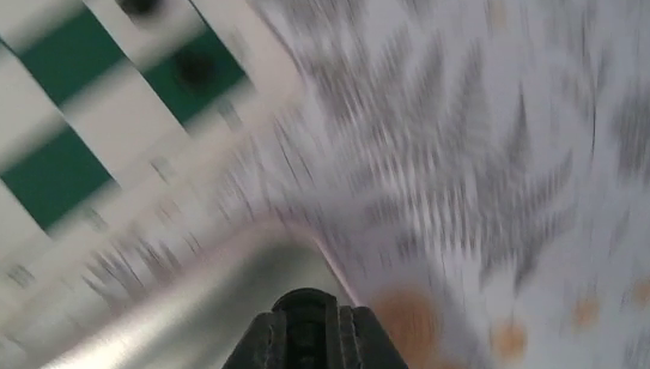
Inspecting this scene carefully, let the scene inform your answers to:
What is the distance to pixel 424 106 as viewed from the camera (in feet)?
0.802

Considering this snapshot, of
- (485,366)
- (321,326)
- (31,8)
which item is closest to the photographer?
(321,326)

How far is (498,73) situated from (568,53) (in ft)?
0.128

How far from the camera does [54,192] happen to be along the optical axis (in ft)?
0.708

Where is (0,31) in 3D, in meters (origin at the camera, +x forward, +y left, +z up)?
(0.207, 0.137, 0.064)

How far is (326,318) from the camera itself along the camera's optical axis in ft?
0.317

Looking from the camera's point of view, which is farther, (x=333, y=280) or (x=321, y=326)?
(x=333, y=280)

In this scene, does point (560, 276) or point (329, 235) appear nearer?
point (329, 235)

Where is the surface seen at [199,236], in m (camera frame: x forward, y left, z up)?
(0.229, 0.056, -0.023)

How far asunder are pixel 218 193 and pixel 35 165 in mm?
78

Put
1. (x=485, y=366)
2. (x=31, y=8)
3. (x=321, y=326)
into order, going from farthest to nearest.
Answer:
1. (x=485, y=366)
2. (x=31, y=8)
3. (x=321, y=326)

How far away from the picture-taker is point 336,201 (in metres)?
0.240

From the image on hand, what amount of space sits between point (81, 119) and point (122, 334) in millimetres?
96

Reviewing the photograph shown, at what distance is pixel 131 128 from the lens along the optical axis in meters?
0.220

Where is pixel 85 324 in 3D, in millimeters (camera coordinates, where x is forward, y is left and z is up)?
(222, 104, -61)

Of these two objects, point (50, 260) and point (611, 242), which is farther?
point (611, 242)

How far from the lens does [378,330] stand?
0.083 meters

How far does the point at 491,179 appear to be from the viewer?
0.253 m

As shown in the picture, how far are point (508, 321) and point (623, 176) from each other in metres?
0.095

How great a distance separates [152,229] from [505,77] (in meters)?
0.181

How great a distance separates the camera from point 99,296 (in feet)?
0.731

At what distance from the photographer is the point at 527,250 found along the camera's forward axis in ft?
0.850

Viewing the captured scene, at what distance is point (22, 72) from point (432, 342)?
222mm
